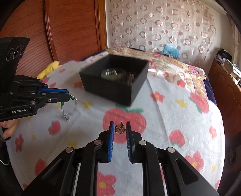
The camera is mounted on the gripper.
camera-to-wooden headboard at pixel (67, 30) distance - 62.3 cm.
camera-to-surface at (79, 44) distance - 85.9 cm.
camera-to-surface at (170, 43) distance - 138.8 cm.
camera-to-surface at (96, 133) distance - 15.1 cm.
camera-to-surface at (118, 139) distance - 14.3 cm.
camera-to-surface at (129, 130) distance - 9.7 cm.
